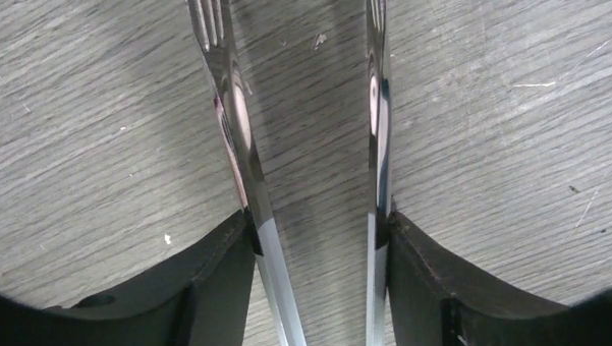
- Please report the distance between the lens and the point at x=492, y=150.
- roughly 13.7 cm
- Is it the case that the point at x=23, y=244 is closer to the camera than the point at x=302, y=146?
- no
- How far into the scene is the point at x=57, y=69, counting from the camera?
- roughly 13.8 cm
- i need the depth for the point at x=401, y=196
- roughly 14.6 cm
